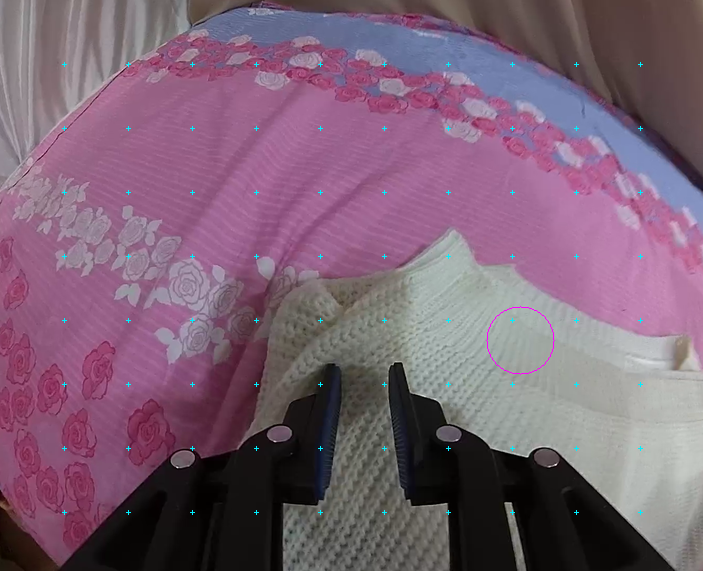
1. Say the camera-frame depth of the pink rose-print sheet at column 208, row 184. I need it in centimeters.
Approximately 20.1 centimetres
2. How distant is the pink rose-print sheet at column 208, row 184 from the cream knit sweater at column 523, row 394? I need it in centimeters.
Approximately 22.9 centimetres
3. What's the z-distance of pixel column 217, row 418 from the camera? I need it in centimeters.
Approximately 13.7 centimetres
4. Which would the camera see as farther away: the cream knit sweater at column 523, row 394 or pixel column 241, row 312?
Pixel column 241, row 312
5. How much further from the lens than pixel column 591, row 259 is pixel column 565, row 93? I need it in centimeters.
Approximately 13.4 centimetres
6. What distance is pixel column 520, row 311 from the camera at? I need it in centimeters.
Approximately 16.6 centimetres
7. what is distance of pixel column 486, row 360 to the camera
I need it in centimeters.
Approximately 14.2 centimetres
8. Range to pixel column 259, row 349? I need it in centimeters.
Approximately 15.3 centimetres
